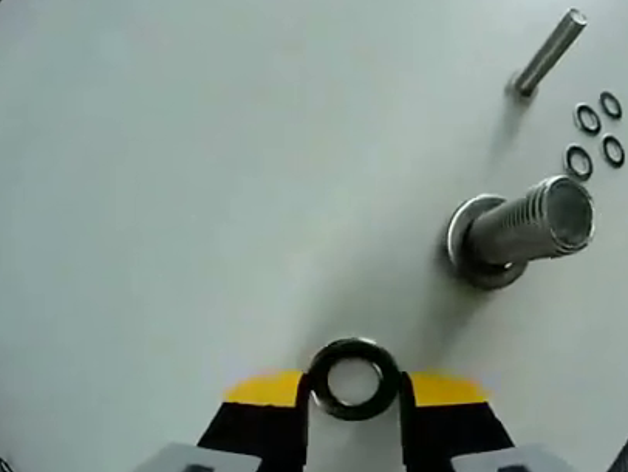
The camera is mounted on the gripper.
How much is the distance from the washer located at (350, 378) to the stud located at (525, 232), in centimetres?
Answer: ~9.1 centimetres
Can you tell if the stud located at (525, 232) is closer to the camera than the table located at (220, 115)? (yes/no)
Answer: yes
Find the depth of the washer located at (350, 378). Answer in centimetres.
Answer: ~12.7 centimetres
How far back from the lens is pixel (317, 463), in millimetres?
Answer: ~123 millimetres
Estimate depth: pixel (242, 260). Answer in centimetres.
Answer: ~14.0 centimetres
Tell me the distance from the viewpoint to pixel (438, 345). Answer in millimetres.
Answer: ~124 millimetres
